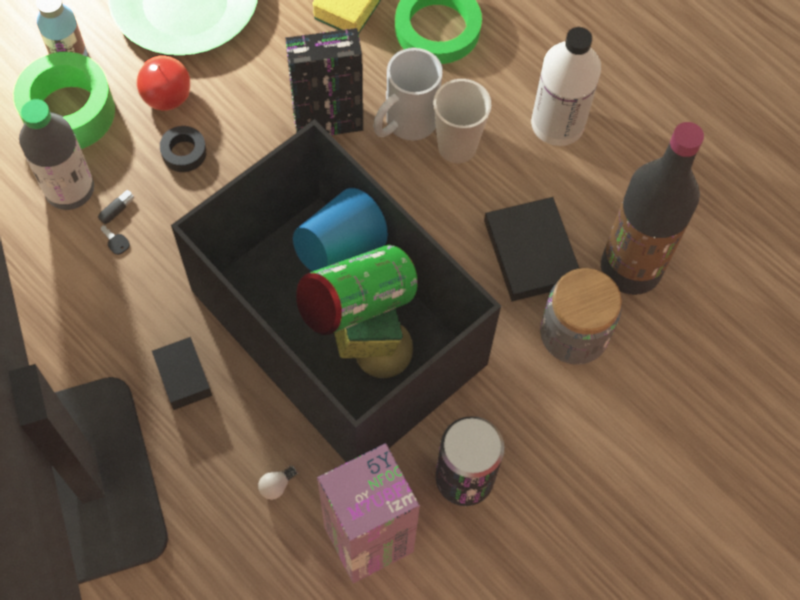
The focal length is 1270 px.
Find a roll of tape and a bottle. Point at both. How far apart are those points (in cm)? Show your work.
Roll of tape: at (444, 48), depth ~ 161.7 cm
Bottle: at (566, 89), depth ~ 147.6 cm
Offset in the image plane ~ 15.7 cm
Depth offset = 161.7 - 147.6 = 14.1 cm
Total distance = sqrt(offset in the image plane**2 + depth offset**2) = sqrt(15.7**2 + 14.1**2) = 21.1 cm
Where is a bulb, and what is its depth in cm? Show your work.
Pixel: (276, 482)
Opposite edges: (262, 495), (292, 465)
Size in the image = sqrt((292 - 262)**2 + (495 - 465)**2) = 42 px
True size ~ 4.7 cm
Depth = focal length * true size / size in the image = 1270 * 4.7 / 42 = 142.1 cm
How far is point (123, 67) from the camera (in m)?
1.624
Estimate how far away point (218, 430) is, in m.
1.429
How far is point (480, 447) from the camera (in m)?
1.300
